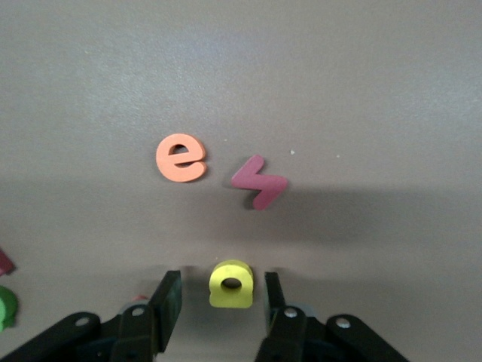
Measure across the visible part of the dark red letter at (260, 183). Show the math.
Actual size ~ 2.4 cm
Edges: (242, 166), (275, 198)
Size in the image = sqrt((275 - 242)**2 + (198 - 166)**2) = 46 px
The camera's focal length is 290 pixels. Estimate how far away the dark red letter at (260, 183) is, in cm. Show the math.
Depth = focal length * actual size / size in the image = 290 * 2.4 / 46 = 15.1 cm
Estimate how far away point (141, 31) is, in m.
0.15
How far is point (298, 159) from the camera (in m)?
0.16
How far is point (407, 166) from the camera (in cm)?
15.9
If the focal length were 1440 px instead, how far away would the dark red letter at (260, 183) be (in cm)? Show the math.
Depth = focal length * actual size / size in the image = 1440 * 2.4 / 46 = 75.1 cm
